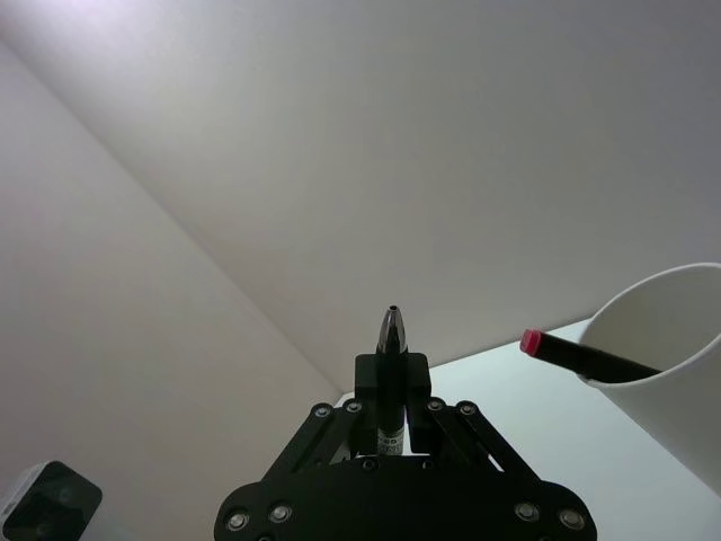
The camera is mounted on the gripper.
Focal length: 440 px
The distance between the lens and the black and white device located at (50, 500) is 243 millimeters.
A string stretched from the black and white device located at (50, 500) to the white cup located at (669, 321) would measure 365 millimeters.
